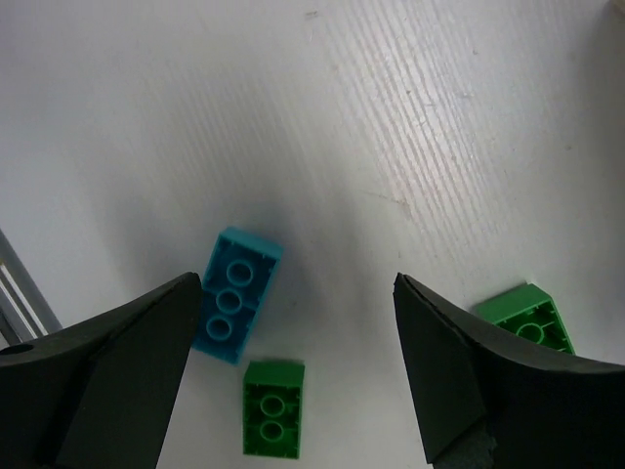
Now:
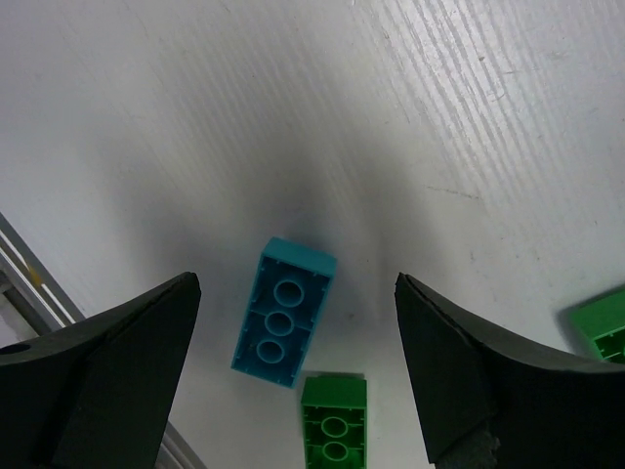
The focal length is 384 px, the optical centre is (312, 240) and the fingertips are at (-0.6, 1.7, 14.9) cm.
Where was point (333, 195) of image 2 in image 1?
[285, 193]
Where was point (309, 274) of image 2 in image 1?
[258, 256]
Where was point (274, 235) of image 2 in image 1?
[231, 224]
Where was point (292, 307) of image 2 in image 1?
[242, 287]
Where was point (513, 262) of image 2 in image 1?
[432, 261]
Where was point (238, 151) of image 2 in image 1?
[207, 151]
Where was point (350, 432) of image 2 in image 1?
[286, 411]
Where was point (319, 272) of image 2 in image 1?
[267, 254]
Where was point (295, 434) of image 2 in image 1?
[234, 414]
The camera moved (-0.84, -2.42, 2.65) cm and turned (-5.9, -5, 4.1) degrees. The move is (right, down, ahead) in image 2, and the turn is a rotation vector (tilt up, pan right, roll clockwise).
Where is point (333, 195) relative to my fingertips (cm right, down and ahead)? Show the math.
Match in image 1: (285, 193)
Lens distortion: small
Without the rotation = (285, 193) rotated by (5.9, 5, -4.1) degrees = (314, 153)
Shift in y = 153 − 195 = -42 px
Pixels from centre = 153 − 240 = -87 px
Depth = (focal length × move down − pixels from centre × move ahead) ÷ shift = (384 × (-2.42) − (-87) × 2.65) ÷ (-42) = (-929.28 − (-230.55)) ÷ (-42) = -698.73 ÷ (-42) = 16.6 cm
Right of the camera = (x − centre x) × depth ÷ focal length = (333 − 312) × 16.6 ÷ 384 = 0.9 cm
Down from the camera = (y − centre y) × depth ÷ focal length = (195 − 240) × 16.6 ÷ 384 = -1.9 cm
From the fingertips = (right, down, depth) − fingertips = (0.9, -1.9, 16.6) − (-0.6, 1.7, 14.9) = (1.5, -3.6, 1.7) cm
Is that point where the fingertips would close? no
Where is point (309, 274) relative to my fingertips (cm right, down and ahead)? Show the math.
Match in image 1: (258, 256)
Lens distortion: small
Without the rotation = (258, 256) rotated by (5.9, 5, -4.1) degrees = (292, 219)
Shift in y = 219 − 274 = -55 px
Pixels from centre = 219 − 240 = -21 px
Depth = (focal length × move down − pixels from centre × move ahead) ÷ shift = (384 × (-2.42) − (-21) × 2.65) ÷ (-55) = (-929.28 − (-55.65)) ÷ (-55) = -873.63 ÷ (-55) = 15.9 cm
Right of the camera = (x − centre x) × depth ÷ focal length = (309 − 312) × 15.9 ÷ 384 = -0.1 cm
Down from the camera = (y − centre y) × depth ÷ focal length = (274 − 240) × 15.9 ÷ 384 = 1.4 cm
From the fingertips = (right, down, depth) − fingertips = (-0.1, 1.4, 15.9) − (-0.6, 1.7, 14.9) = (0.5, -0.3, 1.0) cm
Is that point where the fingertips would close? maybe
